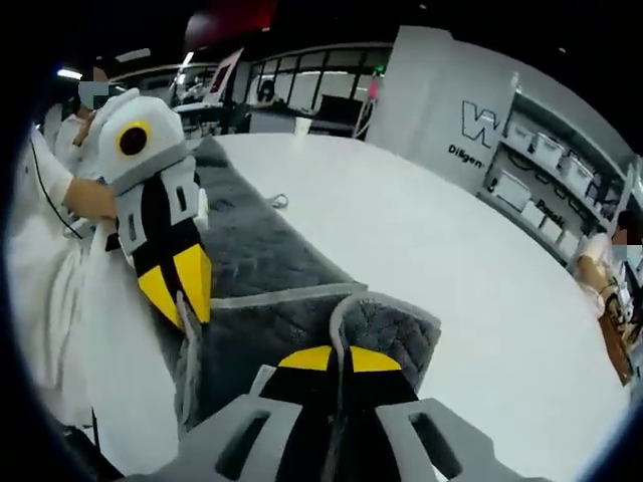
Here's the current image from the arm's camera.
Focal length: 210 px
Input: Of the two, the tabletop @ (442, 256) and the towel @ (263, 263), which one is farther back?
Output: tabletop
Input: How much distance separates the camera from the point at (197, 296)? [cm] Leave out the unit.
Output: 10.8
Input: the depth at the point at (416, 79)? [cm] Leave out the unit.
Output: 188.8
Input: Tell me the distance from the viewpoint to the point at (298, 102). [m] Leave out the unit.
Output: 4.046
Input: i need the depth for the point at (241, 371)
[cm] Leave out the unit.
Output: 11.0
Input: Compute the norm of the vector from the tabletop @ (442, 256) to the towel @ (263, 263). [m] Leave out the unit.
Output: 0.249
